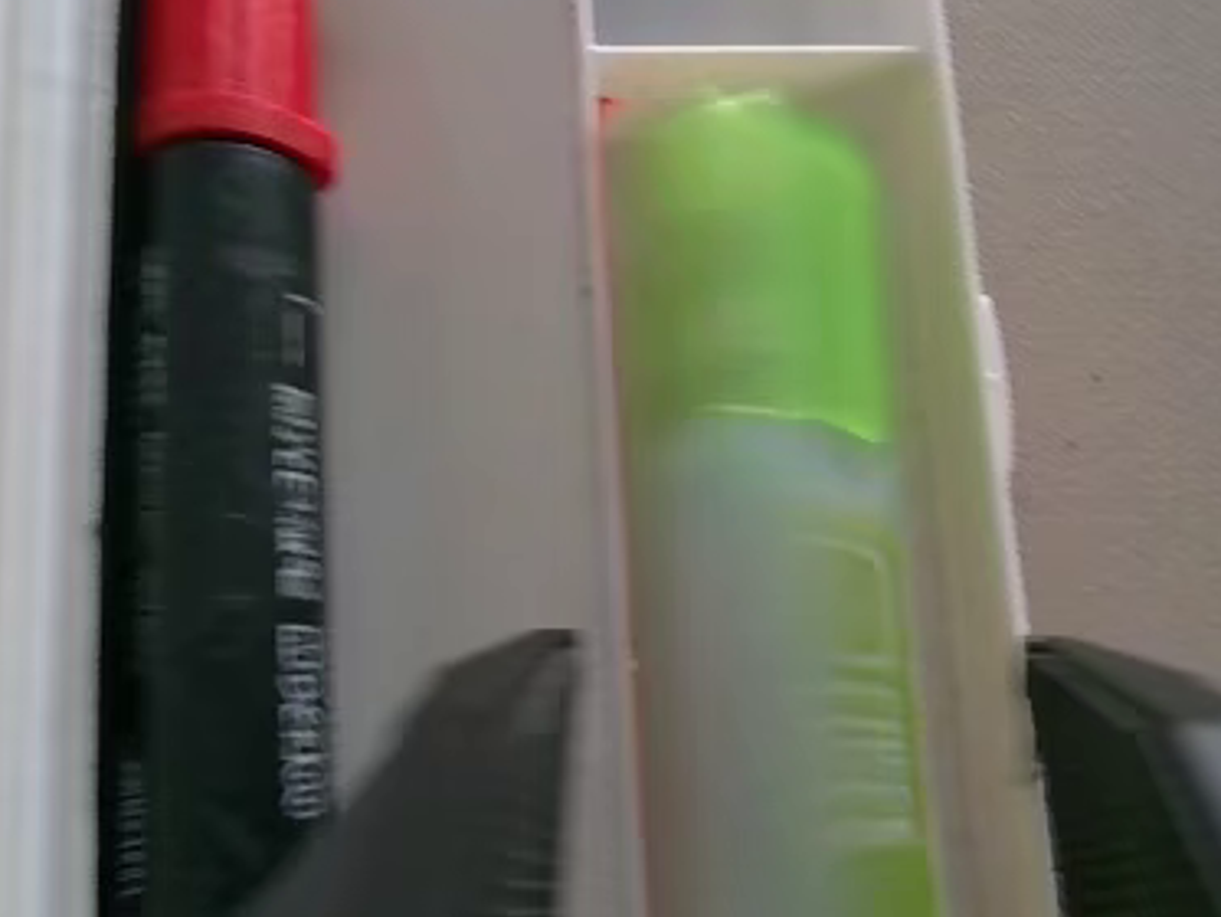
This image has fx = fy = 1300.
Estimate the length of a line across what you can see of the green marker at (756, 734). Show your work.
Actual size ≈ 2.4 cm
Opposite edges: (644, 745), (918, 720)
Size in the image = √((918 − 644)² + (745 − 720)²) = 275 px
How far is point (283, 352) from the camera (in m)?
0.120
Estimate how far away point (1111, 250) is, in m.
0.153
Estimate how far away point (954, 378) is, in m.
0.137
